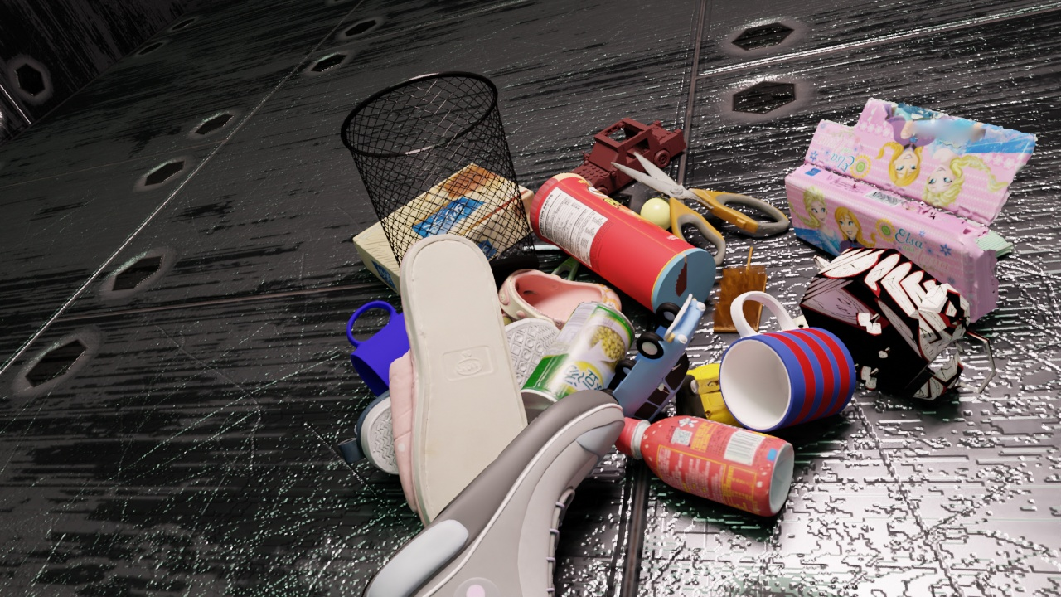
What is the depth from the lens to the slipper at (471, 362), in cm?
65.4
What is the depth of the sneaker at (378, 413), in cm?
73.3
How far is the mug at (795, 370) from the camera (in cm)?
61.6
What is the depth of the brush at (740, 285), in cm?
77.5
